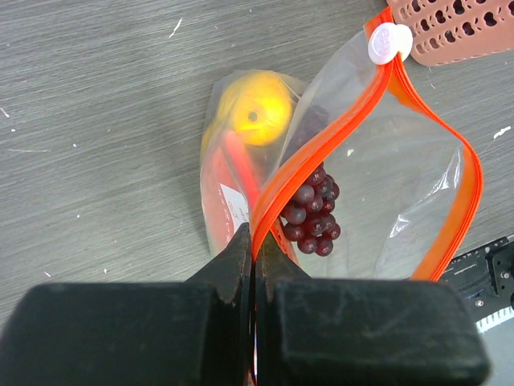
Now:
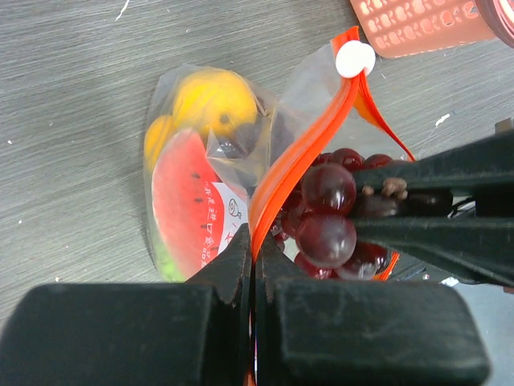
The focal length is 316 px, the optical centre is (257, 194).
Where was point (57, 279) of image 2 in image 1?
[105, 270]
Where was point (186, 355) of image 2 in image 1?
on the gripper
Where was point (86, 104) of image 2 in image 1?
[139, 113]
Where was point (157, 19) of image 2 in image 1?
[205, 35]
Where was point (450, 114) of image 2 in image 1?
[511, 127]
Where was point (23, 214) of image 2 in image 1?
[81, 209]
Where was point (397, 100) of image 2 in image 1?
[448, 111]
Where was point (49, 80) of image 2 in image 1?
[110, 91]
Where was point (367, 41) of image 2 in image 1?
hidden
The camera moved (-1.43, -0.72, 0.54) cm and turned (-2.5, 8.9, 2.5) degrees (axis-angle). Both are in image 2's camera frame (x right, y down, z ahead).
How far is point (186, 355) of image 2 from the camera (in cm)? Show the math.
Same point in image 1: it moves with the camera, so can't triangulate
Estimated depth ~ 3.1 cm
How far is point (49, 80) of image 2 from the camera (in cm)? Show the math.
Same point in image 1: (110, 91)
Lens distortion: small
With the camera's turn undone = (110, 91) rotated by (2.5, -8.9, -2.5) degrees = (37, 73)
Disparity in x = 37 - 49 = -12 px
Pixels from centre = 37 - 257 = -220 px
Depth = (focal length * move right - pixels from centre * move ahead) / disparity = (316 * (-1.43) - (-220) * 0.54) / (-12) = (-451.88 - (-118.8)) / (-12) = -333.08 / (-12) = 27.8 cm
